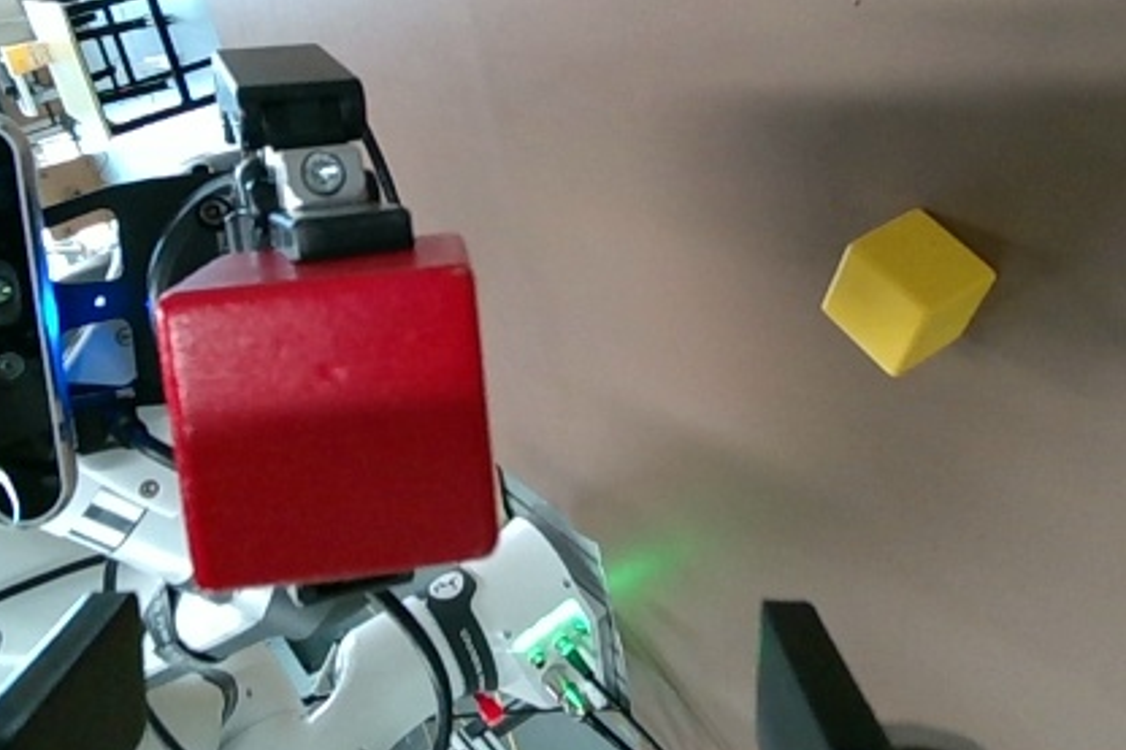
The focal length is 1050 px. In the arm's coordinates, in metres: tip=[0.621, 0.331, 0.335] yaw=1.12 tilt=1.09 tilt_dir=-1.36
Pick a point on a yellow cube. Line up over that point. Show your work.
Yellow cube: at (905, 291)
Spot straight below the gripper: right of the picture
Offset right in the picture ≈ -0.105 m
Offset up in the picture ≈ -0.153 m
Picture right, in the arm's axes = (cos(yaw), sin(yaw)) = (cos(1.12), sin(1.12)) = (0.436, 0.900)
Picture up, in the arm's axes = (-sin(yaw), cos(yaw)) = (-0.900, 0.436)
Move = offset right × picture right + offset up × picture up = -0.105 × (0.436, 0.900) + (-0.153) × (-0.900, 0.436) = (0.092, -0.161) m
Goal = tip + move = (0.621, 0.331) + (0.092, -0.161) = (0.713, 0.170) m
Distance to move = √(0.092² + (-0.161)²) = 0.185 m
Already lined up (within 0.02 m)? 0.185 ≥ 0.02, so no
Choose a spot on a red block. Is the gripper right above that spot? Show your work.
Red block: at (328, 410)
Spot straight below the gripper: right of the picture
Offset right in the picture ≈ -0.029 m
Offset up in the picture ≈ 0.026 m
Picture right, in the arm's axes = (cos(yaw), sin(yaw)) = (cos(1.12), sin(1.12)) = (0.436, 0.900)
Picture up, in the arm's axes = (-sin(yaw), cos(yaw)) = (-0.900, 0.436)
Move = offset right × picture right + offset up × picture up = -0.029 × (0.436, 0.900) + 0.026 × (-0.900, 0.436) = (-0.036, -0.015) m
Goal = tip + move = (0.621, 0.331) + (-0.036, -0.015) = (0.585, 0.316) m
Distance to move = √((-0.036)² + (-0.015)²) = 0.039 m
Lined up (within 0.02 m)? 0.039 ≥ 0.02, so no
